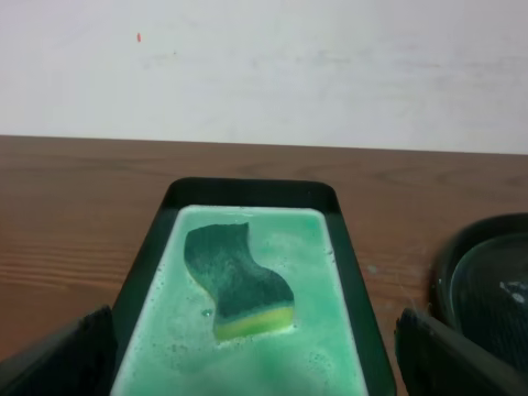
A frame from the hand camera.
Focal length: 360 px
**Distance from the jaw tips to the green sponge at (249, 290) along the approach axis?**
approx. 17.5 cm

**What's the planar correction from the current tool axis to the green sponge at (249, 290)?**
0.6 cm to the left; 13.7 cm down

